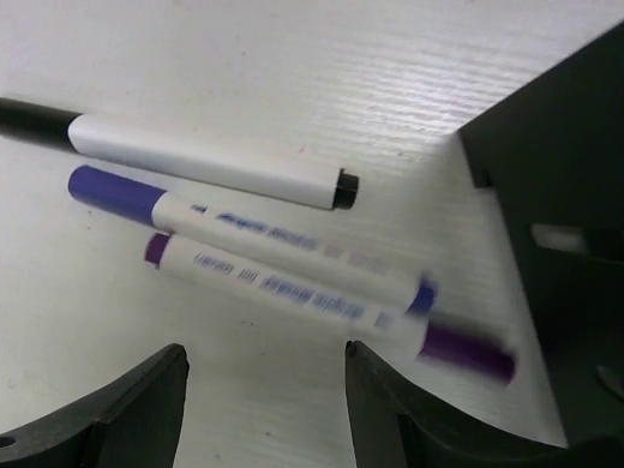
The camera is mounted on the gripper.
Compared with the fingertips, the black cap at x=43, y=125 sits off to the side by 2.8 inches to the left.
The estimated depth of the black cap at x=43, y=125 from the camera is 5.9 inches.
